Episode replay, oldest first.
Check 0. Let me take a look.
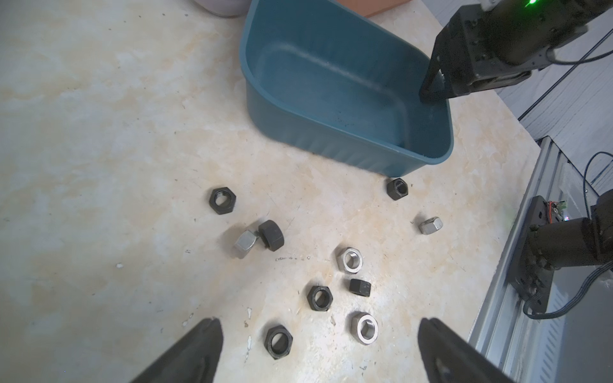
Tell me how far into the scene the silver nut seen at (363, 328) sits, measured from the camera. approximately 8.2 inches
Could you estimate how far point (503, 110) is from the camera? approximately 18.3 inches
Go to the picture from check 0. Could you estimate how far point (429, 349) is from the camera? approximately 3.3 inches
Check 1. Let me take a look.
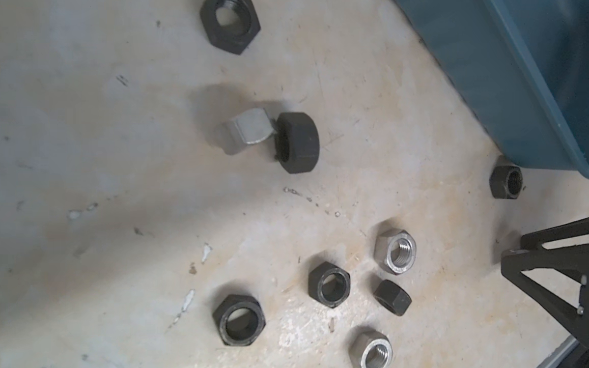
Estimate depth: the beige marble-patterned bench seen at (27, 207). approximately 5.7 inches
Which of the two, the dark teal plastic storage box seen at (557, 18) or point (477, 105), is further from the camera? the dark teal plastic storage box seen at (557, 18)
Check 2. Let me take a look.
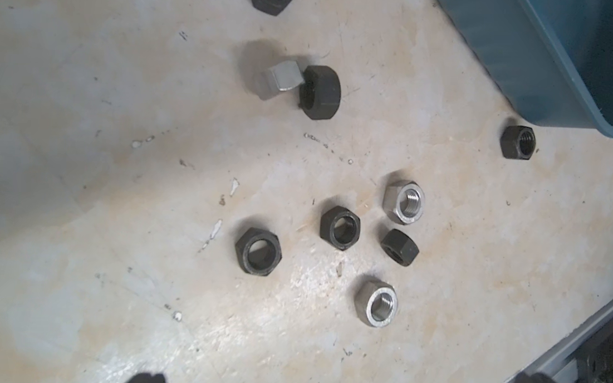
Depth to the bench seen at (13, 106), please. approximately 5.9 inches
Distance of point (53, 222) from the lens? approximately 6.3 inches
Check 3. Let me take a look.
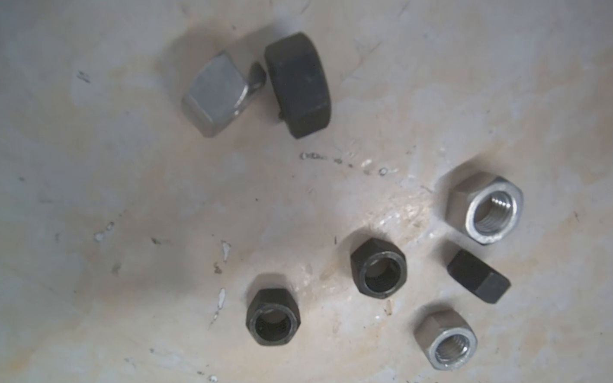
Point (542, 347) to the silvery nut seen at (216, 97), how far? approximately 7.6 inches
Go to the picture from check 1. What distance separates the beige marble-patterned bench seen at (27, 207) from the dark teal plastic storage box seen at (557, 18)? approximately 13.8 inches
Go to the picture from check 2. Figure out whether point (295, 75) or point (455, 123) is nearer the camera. point (295, 75)
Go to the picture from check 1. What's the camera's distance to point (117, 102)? approximately 6.1 inches
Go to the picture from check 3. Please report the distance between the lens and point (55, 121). approximately 3.8 inches
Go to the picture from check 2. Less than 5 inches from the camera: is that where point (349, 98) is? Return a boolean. false
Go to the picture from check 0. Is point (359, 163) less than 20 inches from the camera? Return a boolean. true
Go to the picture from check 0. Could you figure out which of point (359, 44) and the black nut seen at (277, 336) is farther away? point (359, 44)
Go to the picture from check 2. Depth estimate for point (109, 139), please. approximately 6.5 inches
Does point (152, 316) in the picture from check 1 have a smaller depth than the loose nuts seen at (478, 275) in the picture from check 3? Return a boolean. false
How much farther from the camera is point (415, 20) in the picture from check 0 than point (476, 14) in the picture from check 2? 8.9 inches
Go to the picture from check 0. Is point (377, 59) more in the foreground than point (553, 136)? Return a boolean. true
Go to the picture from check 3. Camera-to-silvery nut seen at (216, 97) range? approximately 3.2 inches
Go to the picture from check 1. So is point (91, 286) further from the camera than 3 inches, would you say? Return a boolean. true
